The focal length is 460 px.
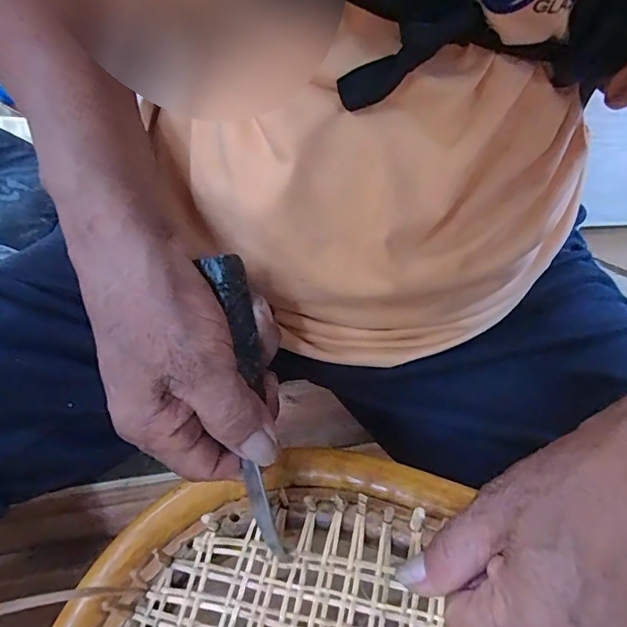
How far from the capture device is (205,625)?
214 millimetres

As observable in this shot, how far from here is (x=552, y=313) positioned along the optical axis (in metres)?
0.314

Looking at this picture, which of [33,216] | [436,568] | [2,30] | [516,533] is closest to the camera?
[516,533]

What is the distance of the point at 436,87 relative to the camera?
20.9 centimetres

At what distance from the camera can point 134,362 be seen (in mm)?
179

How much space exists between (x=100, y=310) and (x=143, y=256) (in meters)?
0.027

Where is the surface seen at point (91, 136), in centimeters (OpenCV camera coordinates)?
(-9.7, -7.7, 20.3)

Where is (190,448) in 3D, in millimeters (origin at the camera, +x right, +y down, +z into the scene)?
(-53, 58, 201)

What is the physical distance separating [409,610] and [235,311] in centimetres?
15.8

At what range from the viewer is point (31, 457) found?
0.835 feet

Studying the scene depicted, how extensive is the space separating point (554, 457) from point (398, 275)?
10.4 cm

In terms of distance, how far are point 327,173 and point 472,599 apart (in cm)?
19.3

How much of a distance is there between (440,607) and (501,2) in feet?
0.844

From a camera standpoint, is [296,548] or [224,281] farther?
[296,548]

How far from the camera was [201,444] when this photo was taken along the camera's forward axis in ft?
0.674

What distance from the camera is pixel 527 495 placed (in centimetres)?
18.1

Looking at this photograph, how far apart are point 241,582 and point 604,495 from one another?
0.163m

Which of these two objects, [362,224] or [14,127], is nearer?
[362,224]

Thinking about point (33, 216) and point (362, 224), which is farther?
point (33, 216)

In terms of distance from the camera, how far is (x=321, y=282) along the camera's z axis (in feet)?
0.778

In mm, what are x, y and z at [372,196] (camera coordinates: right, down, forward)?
(29, -57, 227)

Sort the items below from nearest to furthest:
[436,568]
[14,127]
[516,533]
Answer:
[516,533] < [436,568] < [14,127]

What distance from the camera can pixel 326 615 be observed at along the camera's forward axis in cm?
21.3
